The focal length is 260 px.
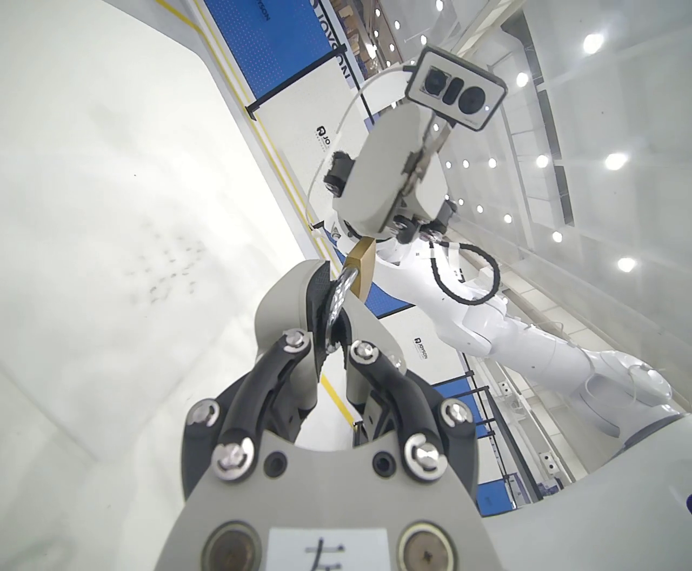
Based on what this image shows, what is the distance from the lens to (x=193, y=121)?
381mm

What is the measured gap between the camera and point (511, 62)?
6269 millimetres

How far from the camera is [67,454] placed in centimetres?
13.5

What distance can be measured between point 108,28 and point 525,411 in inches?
380.96

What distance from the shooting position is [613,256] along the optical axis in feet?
18.687

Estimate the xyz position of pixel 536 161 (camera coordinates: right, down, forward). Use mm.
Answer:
(5577, -3457, 6888)

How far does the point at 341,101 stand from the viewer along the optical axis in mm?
2519

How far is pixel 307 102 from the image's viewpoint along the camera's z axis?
2.544m

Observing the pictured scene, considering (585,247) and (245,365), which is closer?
(245,365)

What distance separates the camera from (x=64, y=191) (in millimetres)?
179

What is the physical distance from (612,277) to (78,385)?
9040mm

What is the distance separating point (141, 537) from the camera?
0.500 feet

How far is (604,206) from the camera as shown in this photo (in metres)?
5.577

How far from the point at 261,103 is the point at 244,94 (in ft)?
0.677

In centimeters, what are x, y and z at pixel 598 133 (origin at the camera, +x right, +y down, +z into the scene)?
(558.8, -324.9, 499.3)

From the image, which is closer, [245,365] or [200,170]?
[245,365]

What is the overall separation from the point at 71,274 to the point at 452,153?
11.711 meters

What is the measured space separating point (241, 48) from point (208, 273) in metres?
3.150

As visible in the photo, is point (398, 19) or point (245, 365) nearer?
point (245, 365)

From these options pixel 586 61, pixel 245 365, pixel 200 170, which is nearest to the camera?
pixel 245 365

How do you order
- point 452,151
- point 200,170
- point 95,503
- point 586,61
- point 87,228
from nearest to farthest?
point 95,503 < point 87,228 < point 200,170 < point 586,61 < point 452,151

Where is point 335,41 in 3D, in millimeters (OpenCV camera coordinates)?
(-10, -2267, 2290)

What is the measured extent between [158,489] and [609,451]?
9.527 m
